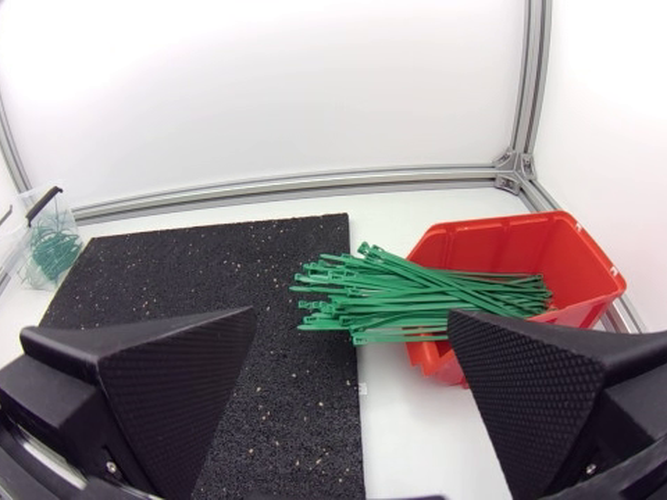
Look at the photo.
Q: Distance of the red box at (566, 257) from the lens (centimeters)? Reply in plain English.
A: The camera is 31 centimetres from the red box at (566, 257).
Q: Let me know whether the spot at (345, 468) is farther from the camera than 60 centimetres. Yes or no?
A: no
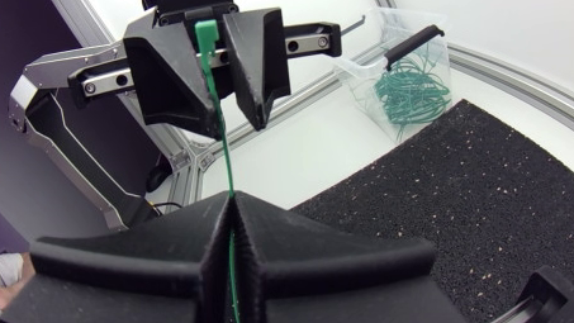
Q: Distance of the spot at (264, 165) from the lens (centimeters)? Reply in plain English.
A: The camera is 66 centimetres from the spot at (264, 165).
Q: Let me know whether the bin at (435, 67) is farther from the camera than 80 centimetres. Yes or no?
A: no
